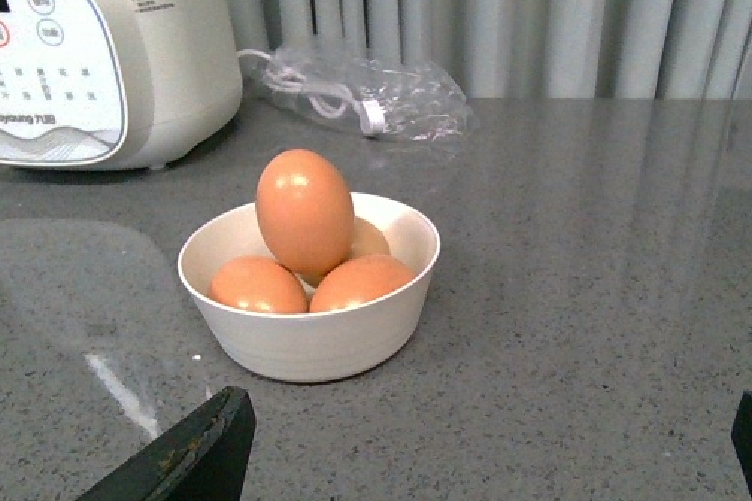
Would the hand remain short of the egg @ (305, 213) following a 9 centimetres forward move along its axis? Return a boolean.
True
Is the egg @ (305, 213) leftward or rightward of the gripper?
That's left.
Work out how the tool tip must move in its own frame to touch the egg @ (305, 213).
You'd move 6.2 centimetres to the left, 3.5 centimetres down and 15.5 centimetres forward.
